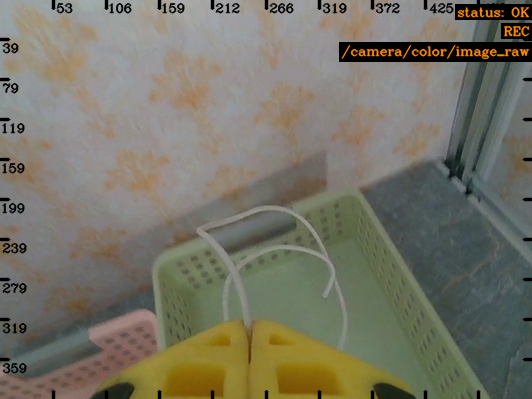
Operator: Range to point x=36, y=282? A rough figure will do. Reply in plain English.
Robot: That's 0.39 metres.
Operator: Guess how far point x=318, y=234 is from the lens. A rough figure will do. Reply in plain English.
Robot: Approximately 0.41 metres.
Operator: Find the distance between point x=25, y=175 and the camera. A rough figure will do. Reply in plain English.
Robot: Maybe 0.30 metres.
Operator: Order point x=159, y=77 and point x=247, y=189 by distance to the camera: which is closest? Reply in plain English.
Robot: Going with point x=159, y=77.
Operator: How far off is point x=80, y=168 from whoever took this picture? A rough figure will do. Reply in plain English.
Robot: 0.31 metres.
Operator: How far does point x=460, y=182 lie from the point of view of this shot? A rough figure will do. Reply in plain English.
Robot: I'd estimate 0.47 metres.
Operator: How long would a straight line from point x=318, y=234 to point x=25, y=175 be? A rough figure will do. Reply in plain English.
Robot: 0.27 metres
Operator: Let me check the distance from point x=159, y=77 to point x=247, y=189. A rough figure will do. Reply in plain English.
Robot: Straight line: 0.16 metres.
